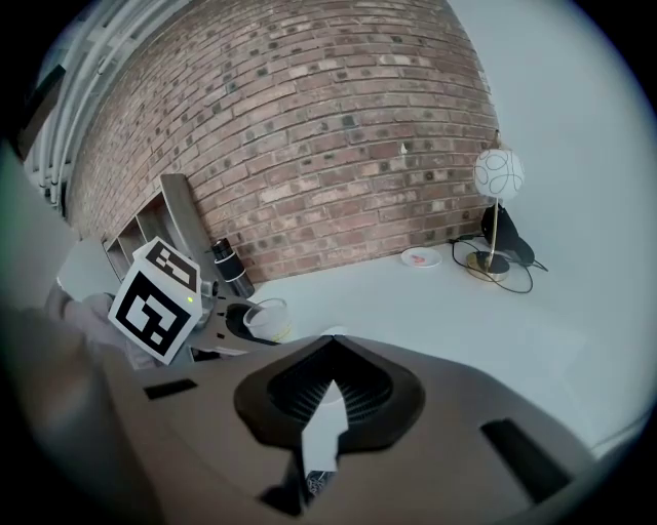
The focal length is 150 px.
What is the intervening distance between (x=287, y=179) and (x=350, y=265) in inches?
15.79

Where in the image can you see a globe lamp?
(495, 175)

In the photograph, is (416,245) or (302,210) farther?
(416,245)

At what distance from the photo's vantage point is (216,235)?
576mm

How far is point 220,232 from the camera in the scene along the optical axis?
0.571 m

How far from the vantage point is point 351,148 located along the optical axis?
44.2 centimetres

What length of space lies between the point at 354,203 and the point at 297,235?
24.4 cm

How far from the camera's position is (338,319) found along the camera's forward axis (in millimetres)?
399

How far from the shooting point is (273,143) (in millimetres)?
428

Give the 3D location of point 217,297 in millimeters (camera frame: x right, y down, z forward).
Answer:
(-149, 46, 171)

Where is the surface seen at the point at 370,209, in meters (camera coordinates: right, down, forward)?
(0.134, -0.192, 0.539)

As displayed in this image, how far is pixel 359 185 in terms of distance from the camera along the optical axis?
49.8cm

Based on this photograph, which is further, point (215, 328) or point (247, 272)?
point (247, 272)

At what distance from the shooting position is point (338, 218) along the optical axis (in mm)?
554

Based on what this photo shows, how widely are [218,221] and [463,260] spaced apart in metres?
0.958

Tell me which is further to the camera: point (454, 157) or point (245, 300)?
point (454, 157)

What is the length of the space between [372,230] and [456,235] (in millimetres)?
395

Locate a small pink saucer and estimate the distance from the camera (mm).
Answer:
(422, 256), 540 mm

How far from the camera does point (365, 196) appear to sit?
0.517m
